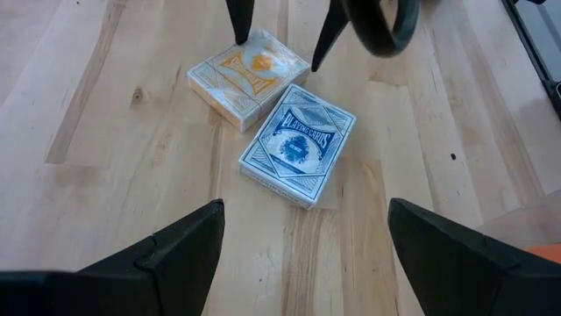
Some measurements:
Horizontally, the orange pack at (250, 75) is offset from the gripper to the left.
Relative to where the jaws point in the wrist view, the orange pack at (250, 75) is forty-one millimetres up.
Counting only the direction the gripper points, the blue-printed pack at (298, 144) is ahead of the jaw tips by one hundred nineteen millimetres.
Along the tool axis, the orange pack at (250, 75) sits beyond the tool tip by one hundred sixty millimetres.
